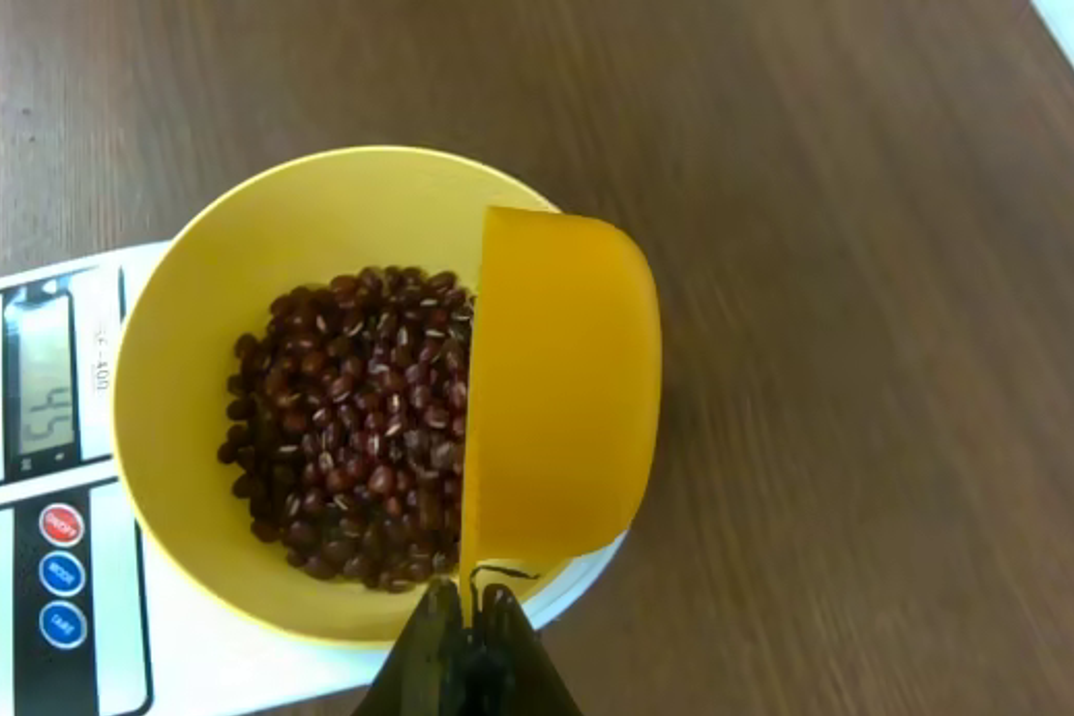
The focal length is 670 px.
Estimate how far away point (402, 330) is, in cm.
19.5
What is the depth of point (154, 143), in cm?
27.0
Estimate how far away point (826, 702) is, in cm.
21.5
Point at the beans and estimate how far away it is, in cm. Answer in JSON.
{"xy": [346, 414], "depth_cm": 18.3}
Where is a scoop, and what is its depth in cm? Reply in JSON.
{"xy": [568, 394], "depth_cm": 10.3}
